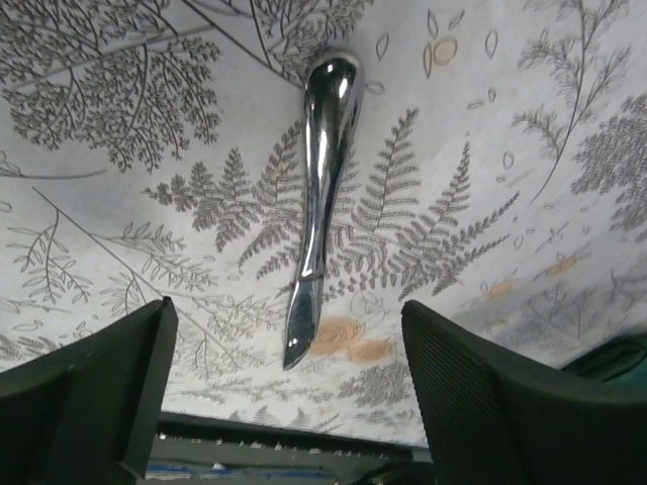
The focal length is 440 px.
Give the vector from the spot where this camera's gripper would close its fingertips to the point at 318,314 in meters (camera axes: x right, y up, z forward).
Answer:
(0.010, -0.015, 0.067)

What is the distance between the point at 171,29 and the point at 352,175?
2.92 inches

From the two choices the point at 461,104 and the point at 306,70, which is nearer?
the point at 306,70

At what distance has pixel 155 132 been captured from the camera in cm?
12.2

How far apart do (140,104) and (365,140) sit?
69 mm

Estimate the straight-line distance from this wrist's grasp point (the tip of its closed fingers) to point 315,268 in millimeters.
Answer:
41

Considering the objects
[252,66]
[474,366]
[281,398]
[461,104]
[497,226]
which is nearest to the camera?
[474,366]

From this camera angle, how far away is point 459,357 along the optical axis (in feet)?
0.32

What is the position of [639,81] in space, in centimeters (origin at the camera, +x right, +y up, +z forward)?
(10.6, 5.4, 15.3)

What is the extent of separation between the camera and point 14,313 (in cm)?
16.4

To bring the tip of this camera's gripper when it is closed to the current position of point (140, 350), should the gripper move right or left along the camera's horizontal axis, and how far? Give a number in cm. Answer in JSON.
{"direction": "left", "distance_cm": 3.5}

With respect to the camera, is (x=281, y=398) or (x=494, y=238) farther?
(x=281, y=398)

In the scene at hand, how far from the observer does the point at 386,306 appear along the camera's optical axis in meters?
0.23

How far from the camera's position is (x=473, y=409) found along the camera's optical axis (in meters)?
0.09

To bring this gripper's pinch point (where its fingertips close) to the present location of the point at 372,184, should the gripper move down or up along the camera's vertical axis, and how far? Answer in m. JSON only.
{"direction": "up", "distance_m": 0.041}

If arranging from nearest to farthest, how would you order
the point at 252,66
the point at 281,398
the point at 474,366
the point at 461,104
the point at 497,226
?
the point at 474,366 → the point at 252,66 → the point at 461,104 → the point at 497,226 → the point at 281,398

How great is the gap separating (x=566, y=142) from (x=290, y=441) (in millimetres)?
315

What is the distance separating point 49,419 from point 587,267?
26.4 cm

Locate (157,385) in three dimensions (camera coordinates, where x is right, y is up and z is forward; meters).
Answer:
(-0.049, -0.042, 0.124)

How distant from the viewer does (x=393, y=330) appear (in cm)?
25.2

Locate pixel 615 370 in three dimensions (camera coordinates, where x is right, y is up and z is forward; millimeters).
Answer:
(222, -98, 344)

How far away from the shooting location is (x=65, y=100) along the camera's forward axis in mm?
108

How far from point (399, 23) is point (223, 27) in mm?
46

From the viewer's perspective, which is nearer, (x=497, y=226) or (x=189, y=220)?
(x=189, y=220)

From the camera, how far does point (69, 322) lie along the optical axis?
0.18m

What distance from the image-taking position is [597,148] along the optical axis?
174 millimetres

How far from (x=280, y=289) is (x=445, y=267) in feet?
0.26
